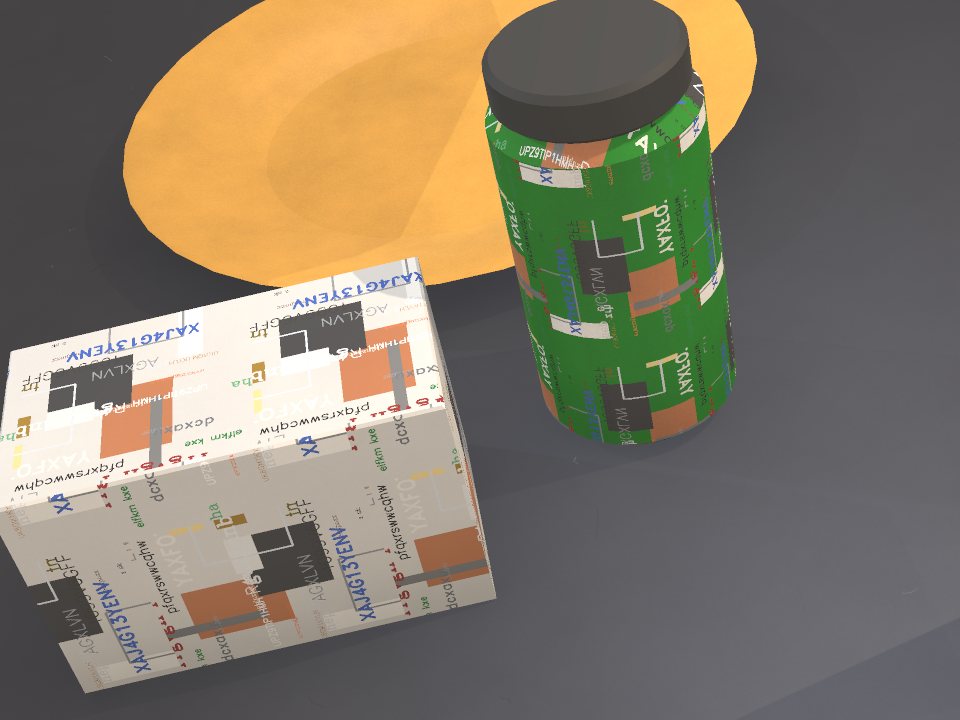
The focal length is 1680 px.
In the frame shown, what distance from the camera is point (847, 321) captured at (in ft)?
1.778

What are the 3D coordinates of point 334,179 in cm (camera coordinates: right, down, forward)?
(-5.7, -7.0, 65.4)

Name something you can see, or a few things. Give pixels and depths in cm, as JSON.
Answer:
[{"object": "jar", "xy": [612, 216], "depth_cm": 45.4}]

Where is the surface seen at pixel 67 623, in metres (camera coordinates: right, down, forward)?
(-0.113, 0.072, 0.462)

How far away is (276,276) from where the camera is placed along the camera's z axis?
58.4cm

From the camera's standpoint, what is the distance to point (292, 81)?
0.711 meters

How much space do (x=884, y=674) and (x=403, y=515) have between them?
0.435 feet

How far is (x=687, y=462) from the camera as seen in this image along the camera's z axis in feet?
1.664

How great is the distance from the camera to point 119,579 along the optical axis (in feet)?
1.491

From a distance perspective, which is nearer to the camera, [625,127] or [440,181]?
[625,127]

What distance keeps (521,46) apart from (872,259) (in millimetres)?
168

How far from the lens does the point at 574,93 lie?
0.435 m

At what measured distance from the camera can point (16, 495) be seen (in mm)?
436

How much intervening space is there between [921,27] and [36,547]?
0.409 metres

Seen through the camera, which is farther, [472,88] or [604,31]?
[472,88]

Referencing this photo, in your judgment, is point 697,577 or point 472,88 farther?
point 472,88

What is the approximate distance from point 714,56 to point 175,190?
0.699 ft

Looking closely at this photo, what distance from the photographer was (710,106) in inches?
24.37
